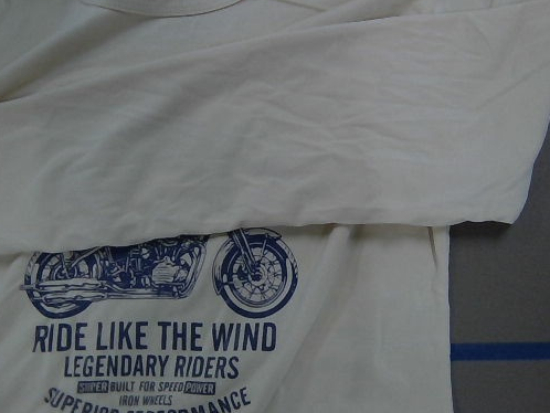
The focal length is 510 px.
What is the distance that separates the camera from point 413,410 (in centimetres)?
29.3

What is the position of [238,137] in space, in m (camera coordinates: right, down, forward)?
(-0.024, -0.045, 0.335)

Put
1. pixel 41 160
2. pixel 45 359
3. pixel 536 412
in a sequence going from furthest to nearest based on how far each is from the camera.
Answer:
1. pixel 41 160
2. pixel 45 359
3. pixel 536 412

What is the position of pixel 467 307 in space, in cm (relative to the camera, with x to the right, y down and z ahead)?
(11.4, 6.0, 30.5)

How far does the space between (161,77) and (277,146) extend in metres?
0.094

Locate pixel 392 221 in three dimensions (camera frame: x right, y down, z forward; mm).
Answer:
(71, 9, 308)

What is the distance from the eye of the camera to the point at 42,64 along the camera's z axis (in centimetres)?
35.8

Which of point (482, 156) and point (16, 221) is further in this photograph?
point (16, 221)

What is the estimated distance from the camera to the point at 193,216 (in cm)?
32.6

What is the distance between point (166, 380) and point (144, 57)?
21.5 centimetres

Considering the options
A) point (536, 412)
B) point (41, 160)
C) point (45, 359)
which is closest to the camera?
point (536, 412)

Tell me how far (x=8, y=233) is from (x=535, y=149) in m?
0.339

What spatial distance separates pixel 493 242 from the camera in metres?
0.312

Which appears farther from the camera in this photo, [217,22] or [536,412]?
[217,22]

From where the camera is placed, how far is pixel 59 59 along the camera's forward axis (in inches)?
14.07

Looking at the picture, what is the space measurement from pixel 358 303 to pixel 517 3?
0.728ft

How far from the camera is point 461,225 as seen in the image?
0.316 metres

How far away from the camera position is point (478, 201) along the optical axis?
11.93 inches

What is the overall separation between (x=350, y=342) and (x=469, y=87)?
0.177 meters

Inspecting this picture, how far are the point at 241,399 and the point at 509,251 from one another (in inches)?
7.21

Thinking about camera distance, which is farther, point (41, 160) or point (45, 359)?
point (41, 160)

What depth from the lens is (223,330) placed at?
314 millimetres

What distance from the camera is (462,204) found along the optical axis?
0.303 meters
